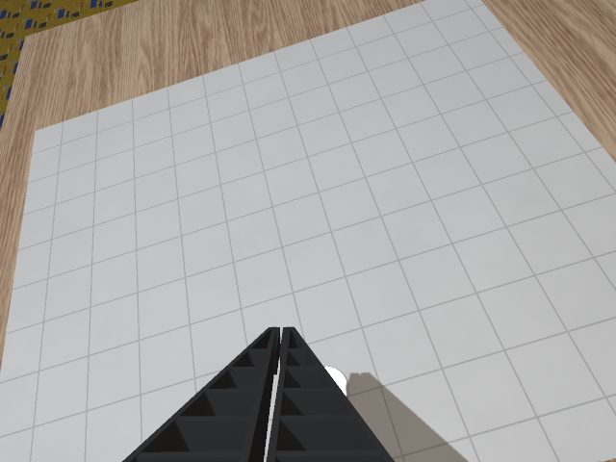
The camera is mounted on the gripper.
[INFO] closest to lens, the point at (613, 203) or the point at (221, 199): point at (613, 203)
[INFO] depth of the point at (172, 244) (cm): 29.1
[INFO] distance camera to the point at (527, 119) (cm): 28.6
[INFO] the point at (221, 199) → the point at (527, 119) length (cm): 20.7
